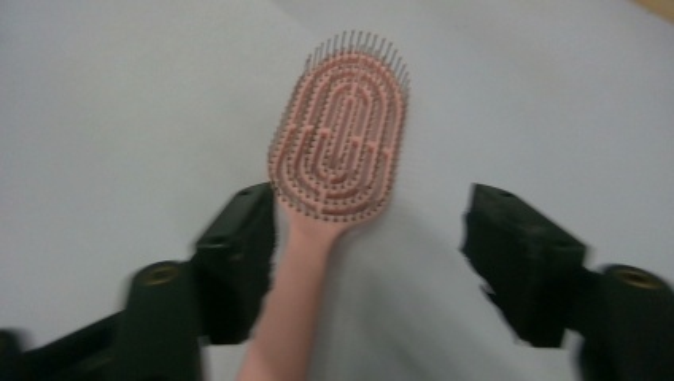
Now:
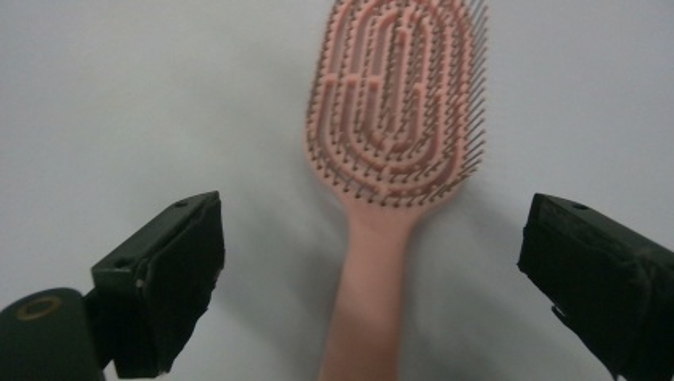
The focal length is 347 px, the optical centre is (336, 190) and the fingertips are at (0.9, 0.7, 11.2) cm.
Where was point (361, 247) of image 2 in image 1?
[295, 246]
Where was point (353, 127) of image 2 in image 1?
[304, 163]
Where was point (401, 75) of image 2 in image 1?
[345, 129]
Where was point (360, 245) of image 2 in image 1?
[294, 244]
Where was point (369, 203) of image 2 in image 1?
[306, 216]
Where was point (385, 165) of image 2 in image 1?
[323, 191]
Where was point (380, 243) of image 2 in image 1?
[310, 245]
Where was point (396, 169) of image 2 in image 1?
[331, 194]
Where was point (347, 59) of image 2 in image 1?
[307, 114]
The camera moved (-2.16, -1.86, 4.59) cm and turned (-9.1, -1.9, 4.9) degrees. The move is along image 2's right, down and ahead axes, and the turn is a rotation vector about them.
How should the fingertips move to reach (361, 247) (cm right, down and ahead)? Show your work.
Same point in image 1: (295, 246)
Lens distortion: small
Corrected for the turn = (295, 246) rotated by (9.1, 1.9, -4.9) degrees = (310, 193)
Shift in y = 193 - 247 = -54 px
Pixels from centre = 193 - 190 = 3 px
Depth = (focal length * move down - pixels from centre * move ahead) / shift = (347 * (-1.86) - 3 * 4.59) / (-54) = (-645.42 - 13.77) / (-54) = -659.19 / (-54) = 12.2 cm
Right of the camera = (x - centre x) * depth / focal length = (361 - 336) * 12.2 / 347 = 0.9 cm
Down from the camera = (y - centre y) * depth / focal length = (247 - 190) * 12.2 / 347 = 2.0 cm
From the fingertips = (right, down, depth) - fingertips = (0.9, 2.0, 12.2) - (0.9, 0.7, 11.2) = (0.0, 1.3, 1.0) cm
Between the fingers? maybe
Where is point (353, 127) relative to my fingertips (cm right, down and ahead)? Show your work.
Same point in image 1: (304, 163)
Lens distortion: small
Corrected for the turn = (304, 163) rotated by (9.1, 1.9, -4.9) degrees = (310, 109)
Shift in x = 310 - 353 = -43 px
Pixels from centre = 310 - 336 = -26 px
Depth = (focal length * move right - pixels from centre * move ahead) / shift = (347 * (-2.16) - (-26) * 4.59) / (-43) = (-749.52 - (-119.34)) / (-43) = -630.18 / (-43) = 14.7 cm
Right of the camera = (x - centre x) * depth / focal length = (353 - 336) * 14.7 / 347 = 0.7 cm
Down from the camera = (y - centre y) * depth / focal length = (127 - 190) * 14.7 / 347 = -2.7 cm
From the fingertips = (right, down, depth) - fingertips = (0.7, -2.7, 14.7) - (0.9, 0.7, 11.2) = (-0.2, -3.4, 3.5) cm
Between the fingers? no
